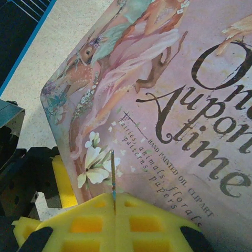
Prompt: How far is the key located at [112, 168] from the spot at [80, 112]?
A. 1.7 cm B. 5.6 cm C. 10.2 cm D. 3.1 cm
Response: B

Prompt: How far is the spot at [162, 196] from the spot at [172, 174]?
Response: 1.1 cm.

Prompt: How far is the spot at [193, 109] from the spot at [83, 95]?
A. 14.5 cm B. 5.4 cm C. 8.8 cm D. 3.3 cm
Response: C

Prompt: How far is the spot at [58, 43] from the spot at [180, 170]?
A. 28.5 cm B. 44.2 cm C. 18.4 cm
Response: B

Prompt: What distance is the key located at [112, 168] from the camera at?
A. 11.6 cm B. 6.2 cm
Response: A

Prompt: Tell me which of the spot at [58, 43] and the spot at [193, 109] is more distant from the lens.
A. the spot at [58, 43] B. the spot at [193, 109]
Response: A

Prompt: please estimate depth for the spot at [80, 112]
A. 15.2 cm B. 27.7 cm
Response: A

